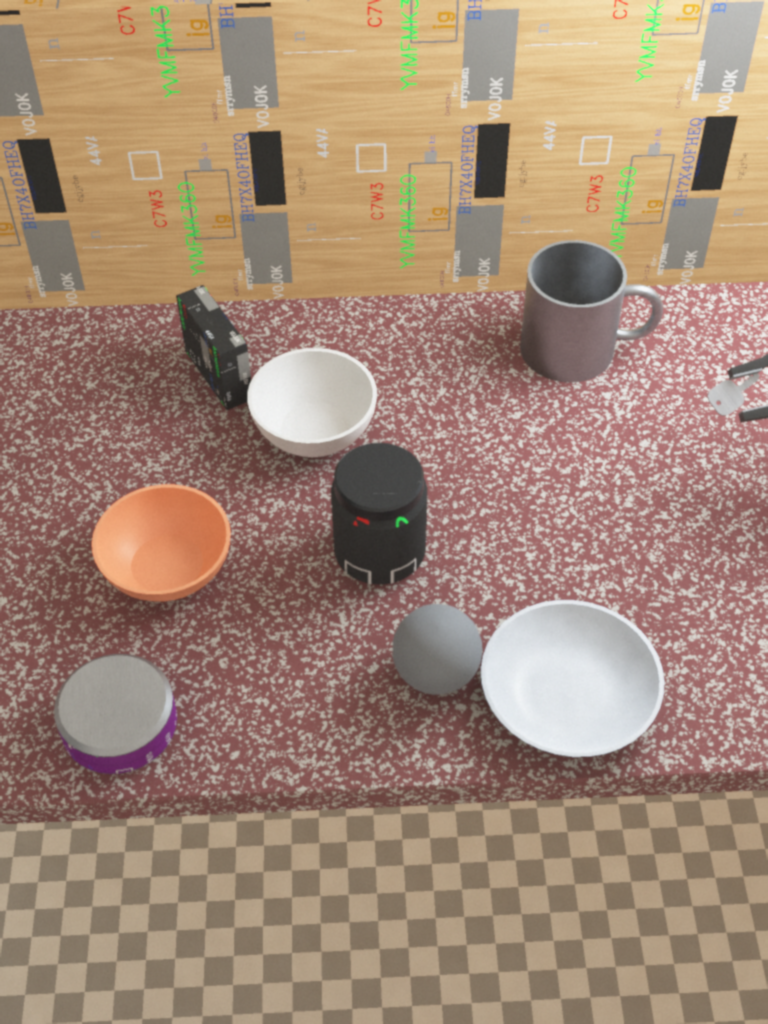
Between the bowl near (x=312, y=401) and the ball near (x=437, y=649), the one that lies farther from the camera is the bowl.
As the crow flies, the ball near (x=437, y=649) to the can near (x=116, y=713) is 0.234 m.
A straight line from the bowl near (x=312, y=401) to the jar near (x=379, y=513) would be 0.221 m long.
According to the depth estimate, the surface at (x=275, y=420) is 1.200 m from the camera.
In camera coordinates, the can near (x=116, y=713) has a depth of 0.992 m.
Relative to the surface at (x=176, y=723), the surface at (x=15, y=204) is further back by 0.464 m.
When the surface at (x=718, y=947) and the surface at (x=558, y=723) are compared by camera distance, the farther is the surface at (x=718, y=947).
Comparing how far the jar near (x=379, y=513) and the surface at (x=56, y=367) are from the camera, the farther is the surface at (x=56, y=367).
